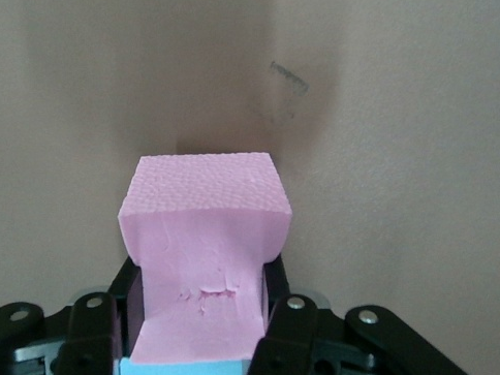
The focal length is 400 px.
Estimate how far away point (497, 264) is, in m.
0.188
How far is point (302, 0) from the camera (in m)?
0.169
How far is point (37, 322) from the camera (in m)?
0.107
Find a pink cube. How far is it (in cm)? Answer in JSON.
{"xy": [204, 268], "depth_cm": 14.3}
